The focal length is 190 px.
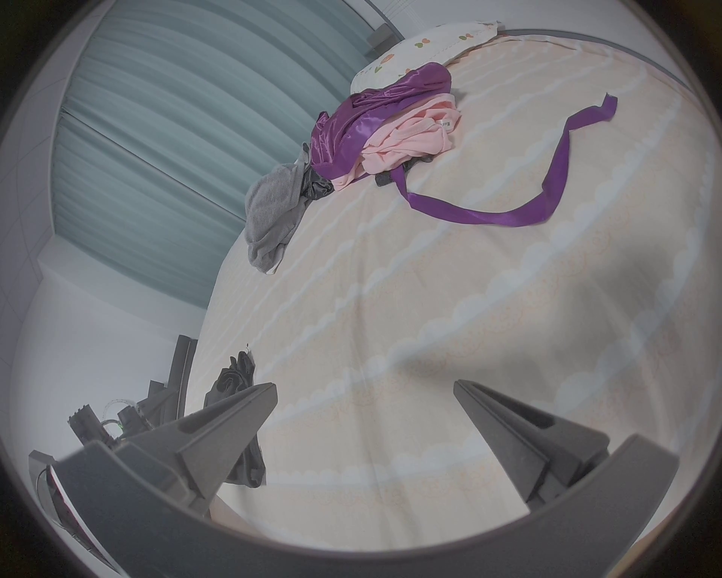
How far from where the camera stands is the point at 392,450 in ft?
0.364

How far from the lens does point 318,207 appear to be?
36.8cm

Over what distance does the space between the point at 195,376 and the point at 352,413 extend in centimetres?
103.9

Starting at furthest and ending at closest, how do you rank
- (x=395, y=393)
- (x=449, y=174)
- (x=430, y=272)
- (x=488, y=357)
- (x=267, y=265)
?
(x=267, y=265)
(x=449, y=174)
(x=430, y=272)
(x=395, y=393)
(x=488, y=357)

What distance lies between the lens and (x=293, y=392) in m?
0.205

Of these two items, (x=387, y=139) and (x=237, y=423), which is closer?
(x=237, y=423)

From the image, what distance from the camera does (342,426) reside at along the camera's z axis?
145 mm

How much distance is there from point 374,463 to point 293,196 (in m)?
0.456

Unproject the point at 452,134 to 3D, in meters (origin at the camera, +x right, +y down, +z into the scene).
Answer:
(0.113, -0.189, 0.186)

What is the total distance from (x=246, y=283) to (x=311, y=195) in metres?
0.334

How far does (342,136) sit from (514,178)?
242 mm

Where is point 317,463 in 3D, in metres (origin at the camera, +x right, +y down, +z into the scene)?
(-0.040, 0.163, 0.143)

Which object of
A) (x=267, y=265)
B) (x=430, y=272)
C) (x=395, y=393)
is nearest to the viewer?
(x=395, y=393)

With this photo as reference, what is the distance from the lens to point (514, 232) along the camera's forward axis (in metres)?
0.112

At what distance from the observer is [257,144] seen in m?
1.061

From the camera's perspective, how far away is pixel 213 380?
0.463m

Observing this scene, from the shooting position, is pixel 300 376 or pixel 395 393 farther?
pixel 300 376

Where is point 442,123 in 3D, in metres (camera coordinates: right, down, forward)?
(0.098, -0.198, 0.179)

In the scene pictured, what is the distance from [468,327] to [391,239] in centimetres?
11.5

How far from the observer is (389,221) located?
20.6 centimetres

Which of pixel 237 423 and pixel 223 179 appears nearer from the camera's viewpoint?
pixel 237 423

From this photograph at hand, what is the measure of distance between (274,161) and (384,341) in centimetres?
155.4

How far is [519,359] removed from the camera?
0.285ft
